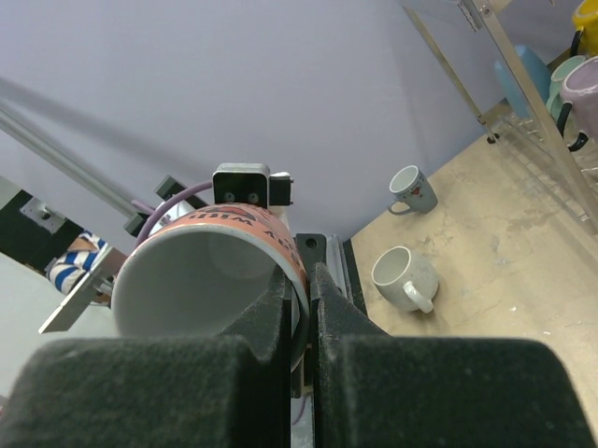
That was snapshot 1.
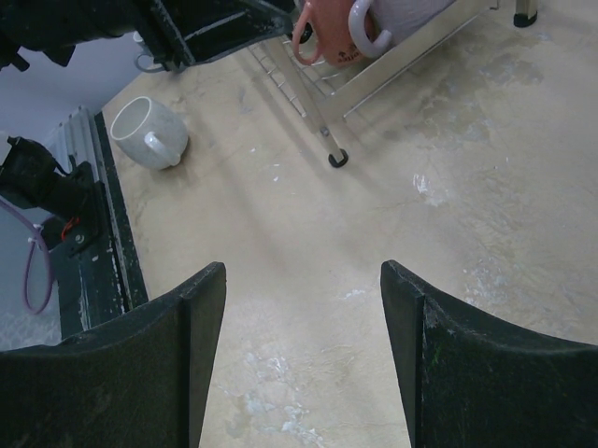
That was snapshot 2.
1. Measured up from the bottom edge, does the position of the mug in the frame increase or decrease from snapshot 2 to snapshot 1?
decrease
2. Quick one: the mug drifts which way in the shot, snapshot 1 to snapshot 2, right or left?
left
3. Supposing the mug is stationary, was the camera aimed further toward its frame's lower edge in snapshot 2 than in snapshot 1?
yes
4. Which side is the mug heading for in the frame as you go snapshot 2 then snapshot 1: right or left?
right
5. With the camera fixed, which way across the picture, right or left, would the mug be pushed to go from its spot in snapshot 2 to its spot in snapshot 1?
right
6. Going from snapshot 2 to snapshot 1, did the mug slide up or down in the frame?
down
